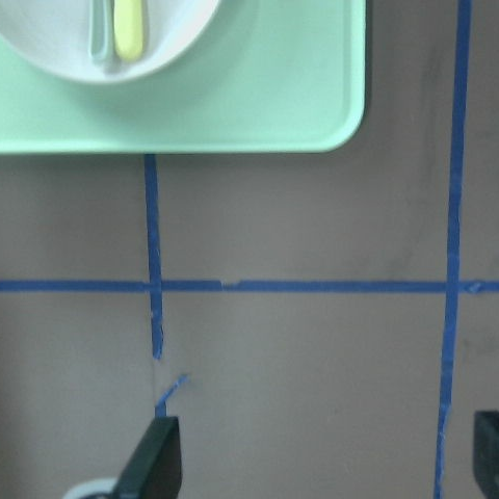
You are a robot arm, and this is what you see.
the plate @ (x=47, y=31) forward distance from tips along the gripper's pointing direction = 0.22 meters.
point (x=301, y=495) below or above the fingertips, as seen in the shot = Below.
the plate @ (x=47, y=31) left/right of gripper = Left.
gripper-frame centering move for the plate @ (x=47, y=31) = Left: 0.20 meters; up: 0.20 meters.
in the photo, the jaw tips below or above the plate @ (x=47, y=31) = Below.
